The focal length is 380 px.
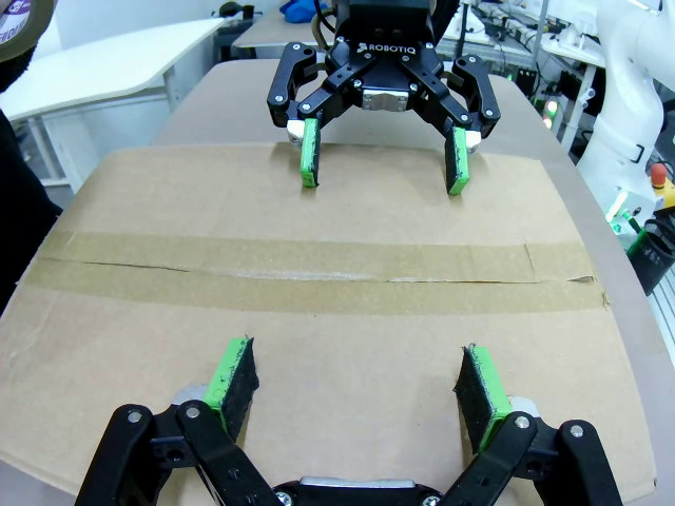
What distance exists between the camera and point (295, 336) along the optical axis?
16.6cm

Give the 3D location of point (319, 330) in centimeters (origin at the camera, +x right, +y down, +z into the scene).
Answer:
(-0.9, 3.2, 17.0)

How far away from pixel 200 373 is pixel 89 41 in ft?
5.86

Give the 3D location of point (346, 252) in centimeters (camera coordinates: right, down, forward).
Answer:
(0.4, -0.3, 20.0)

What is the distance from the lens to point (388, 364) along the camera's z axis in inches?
6.25

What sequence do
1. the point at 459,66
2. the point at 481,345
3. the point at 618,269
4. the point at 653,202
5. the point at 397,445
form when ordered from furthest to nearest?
the point at 653,202, the point at 618,269, the point at 459,66, the point at 481,345, the point at 397,445

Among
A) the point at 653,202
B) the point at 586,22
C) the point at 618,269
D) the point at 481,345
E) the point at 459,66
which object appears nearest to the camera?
the point at 481,345

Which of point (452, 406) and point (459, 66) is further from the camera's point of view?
point (459, 66)

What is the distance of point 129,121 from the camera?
1605 millimetres

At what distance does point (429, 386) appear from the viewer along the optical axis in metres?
0.15

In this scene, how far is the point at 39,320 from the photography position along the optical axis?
15.8 centimetres

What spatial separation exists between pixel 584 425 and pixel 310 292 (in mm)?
134

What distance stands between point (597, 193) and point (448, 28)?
44.60 inches

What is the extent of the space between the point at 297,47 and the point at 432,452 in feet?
0.83

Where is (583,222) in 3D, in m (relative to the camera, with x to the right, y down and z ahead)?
(0.279, -0.041, 0.372)

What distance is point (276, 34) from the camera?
1339 mm

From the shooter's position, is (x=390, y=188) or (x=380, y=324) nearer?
(x=380, y=324)

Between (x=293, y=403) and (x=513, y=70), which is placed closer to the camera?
(x=293, y=403)

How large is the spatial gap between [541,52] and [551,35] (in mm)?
226

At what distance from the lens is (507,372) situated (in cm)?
15.3

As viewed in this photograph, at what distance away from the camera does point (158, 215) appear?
220 millimetres

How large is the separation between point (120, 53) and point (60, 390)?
3.422 ft

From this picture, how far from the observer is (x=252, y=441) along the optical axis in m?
0.13
